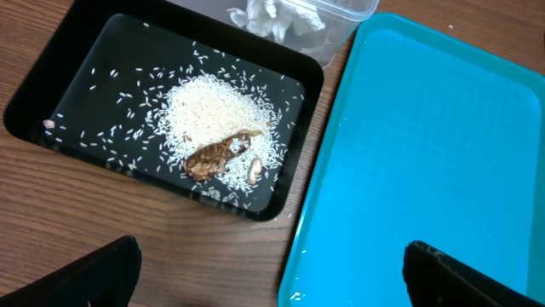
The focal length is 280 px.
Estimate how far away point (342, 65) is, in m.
0.355
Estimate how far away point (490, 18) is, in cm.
41.3
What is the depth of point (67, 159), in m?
0.281
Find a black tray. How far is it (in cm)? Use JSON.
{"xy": [103, 41], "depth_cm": 31.0}
